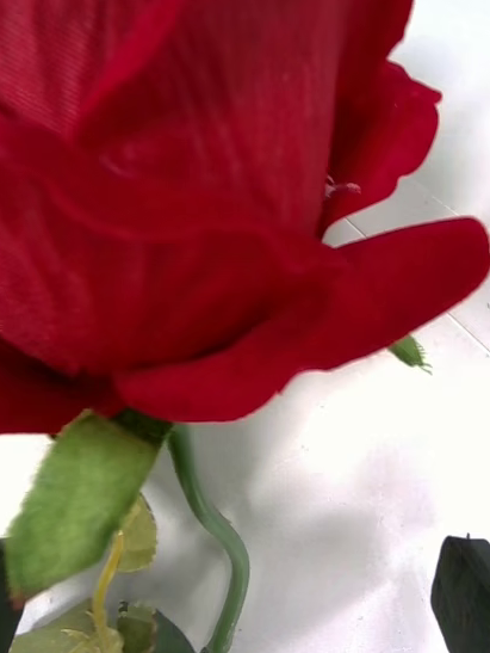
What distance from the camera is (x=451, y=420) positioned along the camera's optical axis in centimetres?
11.8

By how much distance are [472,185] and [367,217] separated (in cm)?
2.7

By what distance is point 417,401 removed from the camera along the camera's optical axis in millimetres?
117

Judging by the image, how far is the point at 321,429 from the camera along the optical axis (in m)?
0.116

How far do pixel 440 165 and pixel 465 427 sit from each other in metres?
0.065

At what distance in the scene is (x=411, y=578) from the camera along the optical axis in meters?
0.122

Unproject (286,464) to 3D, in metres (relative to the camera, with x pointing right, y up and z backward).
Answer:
(0.010, -0.034, -0.117)

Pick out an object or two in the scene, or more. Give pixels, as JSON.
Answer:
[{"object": "rose", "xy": [184, 177]}]

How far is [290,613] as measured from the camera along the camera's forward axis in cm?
12.1

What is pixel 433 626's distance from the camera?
0.124 m

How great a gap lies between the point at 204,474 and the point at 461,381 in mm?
68

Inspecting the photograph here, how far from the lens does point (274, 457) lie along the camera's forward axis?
11.6cm

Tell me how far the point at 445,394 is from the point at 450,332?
0.051 feet

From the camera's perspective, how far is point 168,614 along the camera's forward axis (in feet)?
0.386

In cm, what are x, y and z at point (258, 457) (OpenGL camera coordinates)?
(0.3, -3.2, -11.6)
